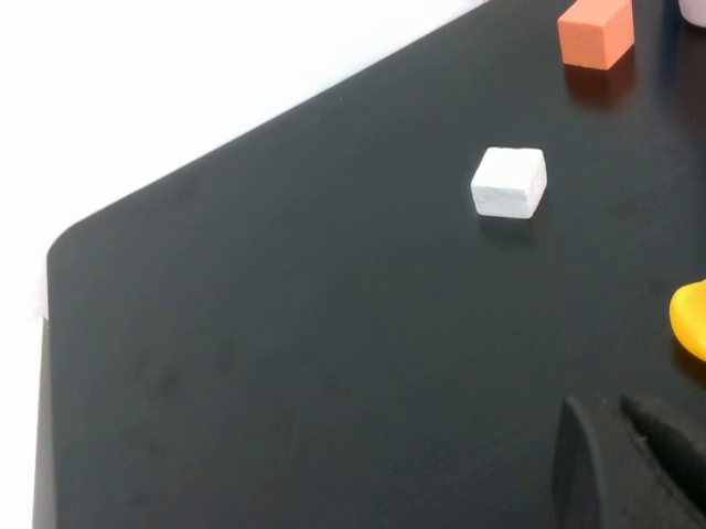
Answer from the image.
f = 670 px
width of the white block near x=510, y=182? Use a full sentence.
A gripper closing on the white block near x=510, y=182 needs an opening of about 4.7 cm.

